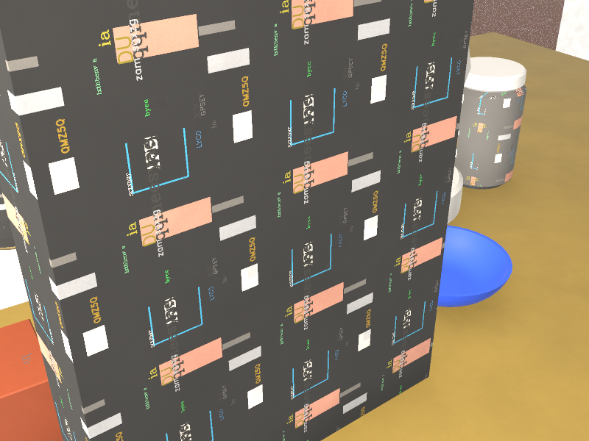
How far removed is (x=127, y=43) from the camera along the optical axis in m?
0.245

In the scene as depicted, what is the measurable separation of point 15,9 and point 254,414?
0.787ft

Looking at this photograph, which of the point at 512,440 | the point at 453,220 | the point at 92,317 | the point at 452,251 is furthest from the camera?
the point at 453,220

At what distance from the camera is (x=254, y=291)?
13.17 inches

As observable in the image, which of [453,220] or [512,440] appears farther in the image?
[453,220]

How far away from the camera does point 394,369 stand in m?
0.439

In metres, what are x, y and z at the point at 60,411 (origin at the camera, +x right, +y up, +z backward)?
(-0.120, -0.098, -0.354)

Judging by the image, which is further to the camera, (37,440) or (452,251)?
(452,251)

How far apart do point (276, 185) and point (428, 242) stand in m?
0.128

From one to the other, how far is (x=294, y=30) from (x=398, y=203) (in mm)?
125

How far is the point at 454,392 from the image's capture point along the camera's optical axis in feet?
1.503

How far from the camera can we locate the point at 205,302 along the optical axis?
318 mm

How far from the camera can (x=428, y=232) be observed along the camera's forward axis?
401 mm

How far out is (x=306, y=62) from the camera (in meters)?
0.297

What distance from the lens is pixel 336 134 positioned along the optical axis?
1.066 feet

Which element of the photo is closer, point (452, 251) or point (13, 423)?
point (13, 423)

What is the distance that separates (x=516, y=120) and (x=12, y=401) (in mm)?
512

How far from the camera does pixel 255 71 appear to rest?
0.283 m

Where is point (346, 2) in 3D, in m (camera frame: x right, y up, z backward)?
(0.022, 0.093, -0.297)

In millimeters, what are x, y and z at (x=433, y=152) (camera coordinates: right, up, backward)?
(75, 37, -374)

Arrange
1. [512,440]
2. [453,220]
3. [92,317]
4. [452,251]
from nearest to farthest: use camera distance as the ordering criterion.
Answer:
[92,317] < [512,440] < [452,251] < [453,220]

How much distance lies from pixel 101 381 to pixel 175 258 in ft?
0.206

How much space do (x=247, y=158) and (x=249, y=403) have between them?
142mm
